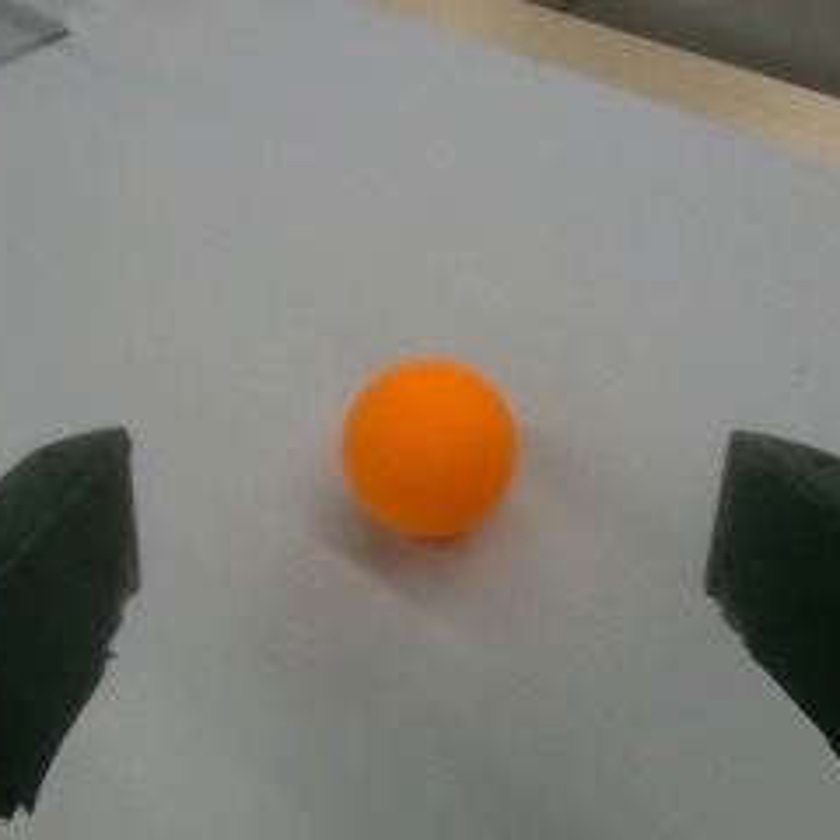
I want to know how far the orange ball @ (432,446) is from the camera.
16.3cm
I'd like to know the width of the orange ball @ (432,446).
3.8cm
